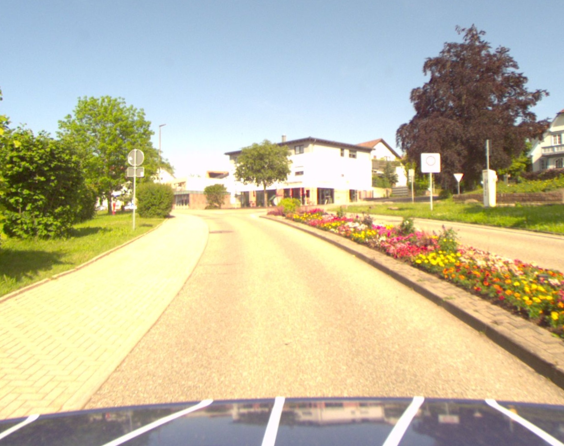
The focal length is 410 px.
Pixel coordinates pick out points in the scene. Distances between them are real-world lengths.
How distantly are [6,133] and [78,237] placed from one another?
670 cm

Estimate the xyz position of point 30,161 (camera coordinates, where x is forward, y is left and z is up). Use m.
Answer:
(9.98, 6.18, 1.54)

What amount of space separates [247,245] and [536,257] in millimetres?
7594

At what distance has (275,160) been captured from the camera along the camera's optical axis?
47.9m

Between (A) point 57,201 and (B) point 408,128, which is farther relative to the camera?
(B) point 408,128

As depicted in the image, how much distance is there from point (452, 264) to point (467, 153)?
36.1 m

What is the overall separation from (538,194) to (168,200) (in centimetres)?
2768

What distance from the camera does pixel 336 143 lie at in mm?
57218

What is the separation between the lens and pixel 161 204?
24027mm

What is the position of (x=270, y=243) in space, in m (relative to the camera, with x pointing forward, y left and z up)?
(13.03, 0.36, -0.62)

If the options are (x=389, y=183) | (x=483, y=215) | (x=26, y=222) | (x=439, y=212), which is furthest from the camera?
(x=389, y=183)

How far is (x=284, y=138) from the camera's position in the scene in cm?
5828

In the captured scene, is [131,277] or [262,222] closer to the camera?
[131,277]

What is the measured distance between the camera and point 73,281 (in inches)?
300

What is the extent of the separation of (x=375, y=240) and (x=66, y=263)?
7176 millimetres

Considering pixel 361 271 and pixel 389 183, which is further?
pixel 389 183

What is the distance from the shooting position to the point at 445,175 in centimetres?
4543

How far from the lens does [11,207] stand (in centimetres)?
1021

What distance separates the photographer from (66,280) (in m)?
7.52

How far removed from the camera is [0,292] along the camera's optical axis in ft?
20.3

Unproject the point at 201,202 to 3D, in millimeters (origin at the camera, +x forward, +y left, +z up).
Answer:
(76180, 15001, 4069)

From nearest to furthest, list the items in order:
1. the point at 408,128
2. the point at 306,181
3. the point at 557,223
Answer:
the point at 557,223 < the point at 408,128 < the point at 306,181

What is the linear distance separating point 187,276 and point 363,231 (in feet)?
19.6
